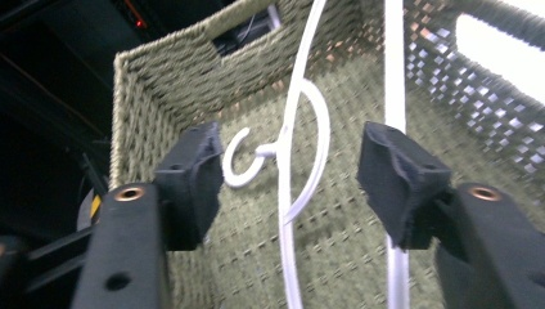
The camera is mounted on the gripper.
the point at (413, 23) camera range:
23.8 centimetres
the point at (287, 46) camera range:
32.2 centimetres
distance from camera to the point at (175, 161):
8.4 centimetres
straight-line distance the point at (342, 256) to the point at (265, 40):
23.6 centimetres
